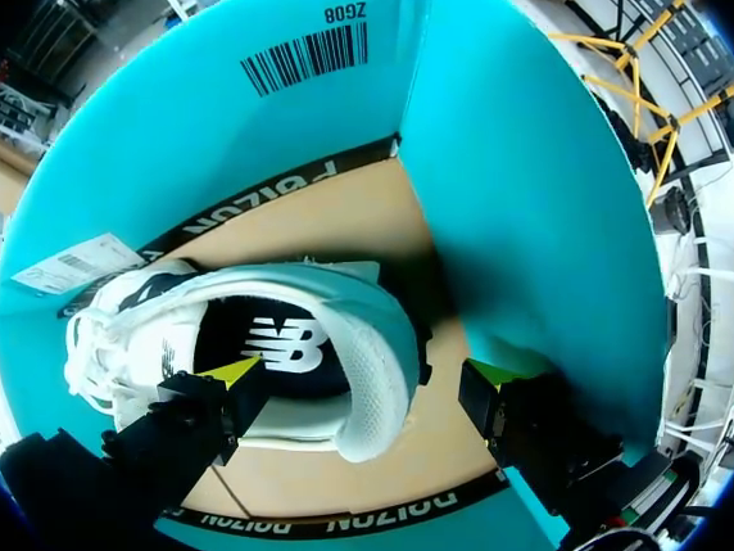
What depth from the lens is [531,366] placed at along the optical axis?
0.093 metres

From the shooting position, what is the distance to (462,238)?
128mm

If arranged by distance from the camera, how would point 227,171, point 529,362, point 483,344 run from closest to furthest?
point 529,362 < point 227,171 < point 483,344

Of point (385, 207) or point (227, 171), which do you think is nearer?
point (227, 171)

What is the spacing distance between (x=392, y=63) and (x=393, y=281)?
0.428 ft

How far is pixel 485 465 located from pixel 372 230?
0.712 ft

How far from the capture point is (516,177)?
0.067 meters

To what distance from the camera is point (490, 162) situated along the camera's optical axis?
77mm

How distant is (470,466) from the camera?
0.175 m

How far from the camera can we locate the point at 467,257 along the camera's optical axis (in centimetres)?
13.0

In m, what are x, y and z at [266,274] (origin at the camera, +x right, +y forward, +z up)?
(-0.038, 0.099, 0.000)

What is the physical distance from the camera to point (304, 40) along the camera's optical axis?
5.8cm

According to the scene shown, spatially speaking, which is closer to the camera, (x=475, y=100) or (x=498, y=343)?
(x=475, y=100)

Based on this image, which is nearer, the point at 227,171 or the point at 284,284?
the point at 284,284

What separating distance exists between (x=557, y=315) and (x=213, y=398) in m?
0.108

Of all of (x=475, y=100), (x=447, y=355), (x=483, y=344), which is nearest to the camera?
(x=475, y=100)

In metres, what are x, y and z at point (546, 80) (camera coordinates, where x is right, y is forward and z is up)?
(0.039, 0.037, 0.042)

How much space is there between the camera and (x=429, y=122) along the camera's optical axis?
0.106 meters

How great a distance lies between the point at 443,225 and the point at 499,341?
71 mm

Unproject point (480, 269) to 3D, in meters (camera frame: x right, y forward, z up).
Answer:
(0.053, 0.119, 0.003)

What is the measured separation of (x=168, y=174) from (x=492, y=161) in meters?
0.133

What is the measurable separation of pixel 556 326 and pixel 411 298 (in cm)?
11.2

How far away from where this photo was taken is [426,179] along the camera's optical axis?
5.67 inches
